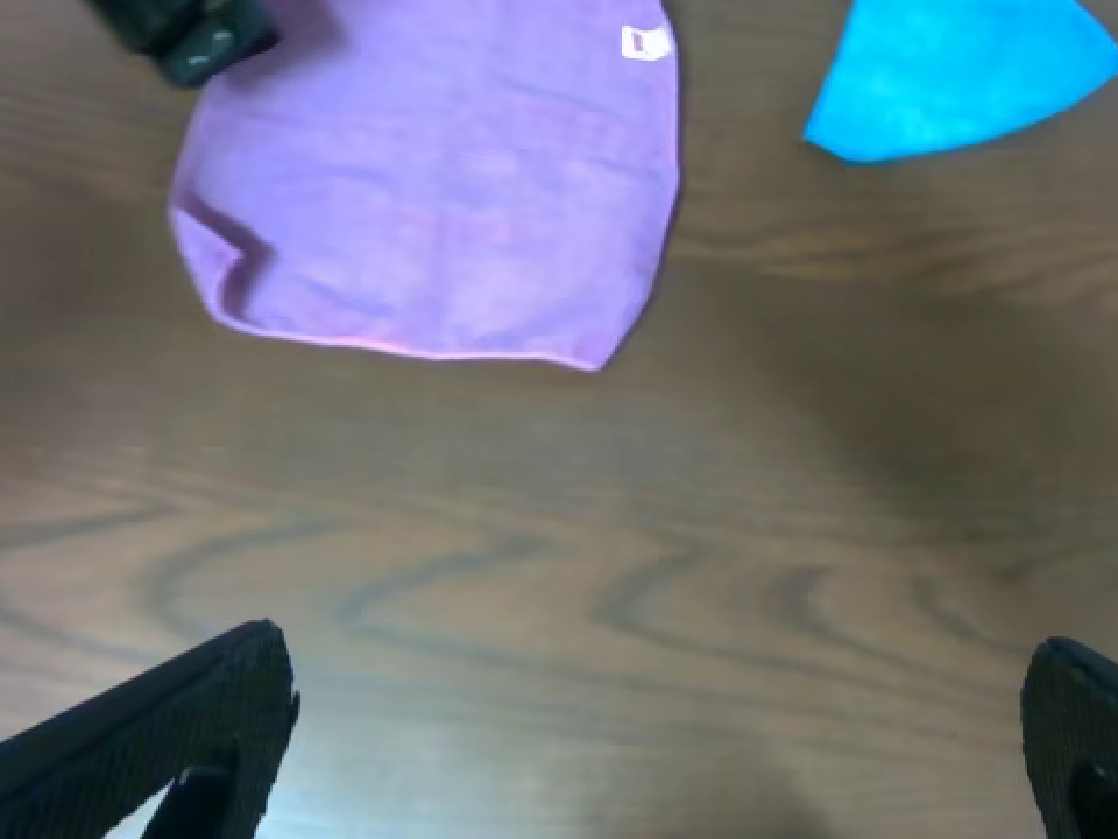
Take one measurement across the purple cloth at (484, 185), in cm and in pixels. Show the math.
Physical size ≈ 30.3 cm
Endpoints: (175, 185), (676, 185)
Apparent size = 676 - 175 = 501 px
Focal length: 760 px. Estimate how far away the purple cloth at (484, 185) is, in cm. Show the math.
Distance from the camera = focal length × physical size / apparent size = 760 × 30.3 / 501 = 46.0 cm
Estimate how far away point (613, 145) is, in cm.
48.4
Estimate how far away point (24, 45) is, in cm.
47.8
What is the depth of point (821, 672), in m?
0.40
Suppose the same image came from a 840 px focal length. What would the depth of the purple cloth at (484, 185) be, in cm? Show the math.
Distance from the camera = focal length × physical size / apparent size = 840 × 30.3 / 501 = 50.8 cm
